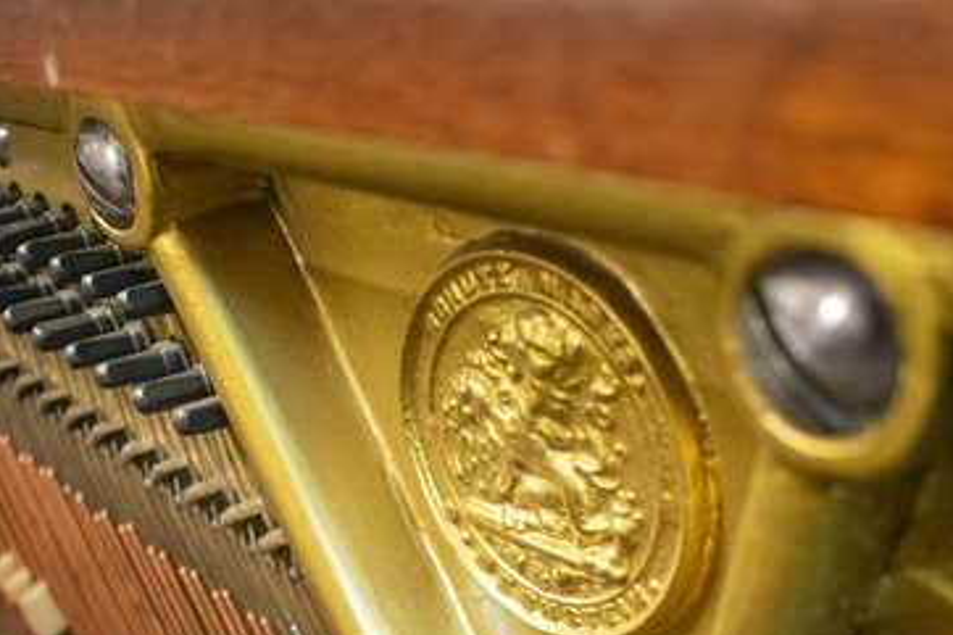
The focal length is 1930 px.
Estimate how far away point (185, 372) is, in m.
0.48
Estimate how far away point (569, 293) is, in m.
0.36
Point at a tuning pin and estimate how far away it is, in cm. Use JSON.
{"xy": [143, 367], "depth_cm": 48.0}
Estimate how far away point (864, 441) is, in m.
0.30
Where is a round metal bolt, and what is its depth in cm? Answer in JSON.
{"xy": [820, 341], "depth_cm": 29.7}
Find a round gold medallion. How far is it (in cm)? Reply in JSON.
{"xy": [556, 441], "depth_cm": 38.3}
